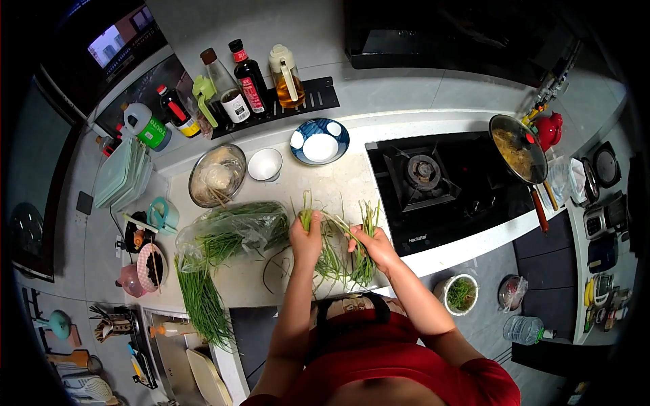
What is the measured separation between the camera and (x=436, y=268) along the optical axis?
23.62 inches

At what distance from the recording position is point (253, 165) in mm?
715

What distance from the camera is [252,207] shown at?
2.078 feet

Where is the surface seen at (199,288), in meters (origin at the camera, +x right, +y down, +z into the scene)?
(-0.435, 0.288, 0.583)

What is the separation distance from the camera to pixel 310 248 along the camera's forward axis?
38.7 cm

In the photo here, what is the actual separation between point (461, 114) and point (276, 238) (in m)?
0.924

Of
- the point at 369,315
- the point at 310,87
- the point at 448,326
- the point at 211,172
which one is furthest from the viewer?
the point at 211,172

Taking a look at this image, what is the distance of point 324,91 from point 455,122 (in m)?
0.611

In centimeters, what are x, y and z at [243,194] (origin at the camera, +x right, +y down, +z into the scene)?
(-30.6, -4.0, 74.2)

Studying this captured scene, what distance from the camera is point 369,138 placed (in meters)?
0.772

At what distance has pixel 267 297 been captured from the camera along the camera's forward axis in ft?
2.014

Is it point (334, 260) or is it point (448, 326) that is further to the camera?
point (334, 260)

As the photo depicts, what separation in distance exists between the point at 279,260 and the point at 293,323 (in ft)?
1.023

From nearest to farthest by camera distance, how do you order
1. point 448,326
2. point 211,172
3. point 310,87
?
1. point 448,326
2. point 310,87
3. point 211,172

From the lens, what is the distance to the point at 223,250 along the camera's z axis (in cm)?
60.0

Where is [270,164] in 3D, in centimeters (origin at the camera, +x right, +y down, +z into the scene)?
(-19.6, -14.3, 72.2)

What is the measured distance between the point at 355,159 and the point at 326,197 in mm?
183

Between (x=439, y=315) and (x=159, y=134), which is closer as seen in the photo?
(x=439, y=315)

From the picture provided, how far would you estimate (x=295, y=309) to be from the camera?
0.362m

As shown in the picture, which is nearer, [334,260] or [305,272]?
[305,272]

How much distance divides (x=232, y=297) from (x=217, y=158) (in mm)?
579

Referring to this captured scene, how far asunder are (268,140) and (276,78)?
0.306 m

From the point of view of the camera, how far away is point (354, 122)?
76.8cm
